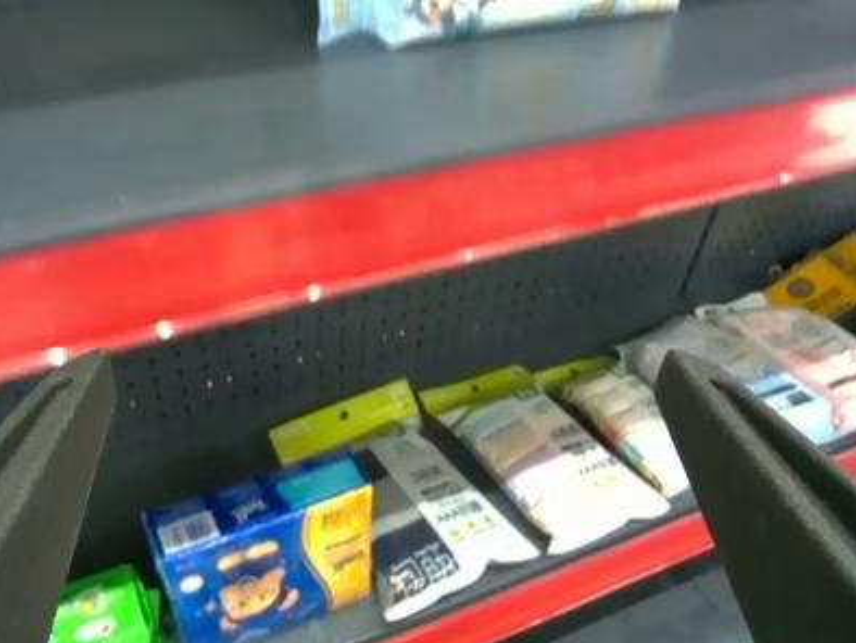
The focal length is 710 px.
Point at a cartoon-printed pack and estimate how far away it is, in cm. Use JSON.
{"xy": [261, 544], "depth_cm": 50.5}
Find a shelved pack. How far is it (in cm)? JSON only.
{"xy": [439, 531], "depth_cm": 62.0}
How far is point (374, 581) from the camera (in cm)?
60.8
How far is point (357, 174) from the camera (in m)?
0.28
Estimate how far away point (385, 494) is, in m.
0.65
